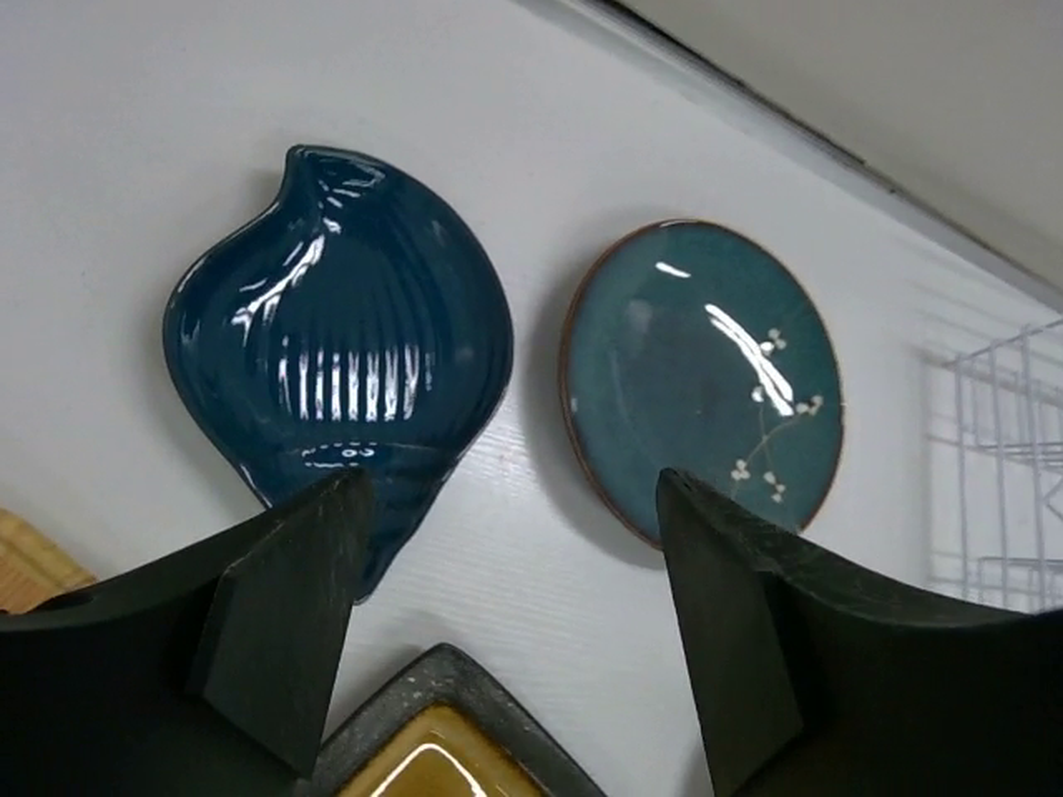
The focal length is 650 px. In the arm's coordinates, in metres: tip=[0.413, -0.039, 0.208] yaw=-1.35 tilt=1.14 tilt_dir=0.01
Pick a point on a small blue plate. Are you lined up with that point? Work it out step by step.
Small blue plate: pixel (338, 336)
Going straight down, the gripper lands at: (364, 516)
Offset right in the picture ≈ -0.020 m
Offset up in the picture ≈ 0.084 m
Picture right, in the arm's axes = (cos(yaw), sin(yaw)) = (cos(-1.35), sin(-1.35)) = (0.219, -0.976)
Picture up, in the arm's axes = (-sin(yaw), cos(yaw)) = (0.976, 0.219)
Move = offset right × picture right + offset up × picture up = -0.020 × (0.219, -0.976) + 0.084 × (0.976, 0.219) = (0.078, 0.038) m
New position = tip + move = (0.413, -0.039) + (0.078, 0.038) = (0.491, -0.001) m
Length of the move = √(0.078² + 0.038²) = 0.087 m
Lined up (within 0.02 m)? 0.087 ≥ 0.02, so no
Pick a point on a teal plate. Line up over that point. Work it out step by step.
Teal plate: pixel (700, 366)
Going straight down, the gripper lands at: (364, 516)
Offset right in the picture ≈ 0.206 m
Offset up in the picture ≈ 0.097 m
Picture right, in the arm's axes = (cos(yaw), sin(yaw)) = (cos(-1.35), sin(-1.35)) = (0.219, -0.976)
Picture up, in the arm's axes = (-sin(yaw), cos(yaw)) = (0.976, 0.219)
Move = offset right × picture right + offset up × picture up = 0.206 × (0.219, -0.976) + 0.097 × (0.976, 0.219) = (0.140, -0.180) m
New position = tip + move = (0.413, -0.039) + (0.140, -0.180) = (0.553, -0.219) m
Length of the move = √(0.140² + (-0.180)²) = 0.228 m
Lined up before the move (within 0.02 m)? 0.228 ≥ 0.02, so no
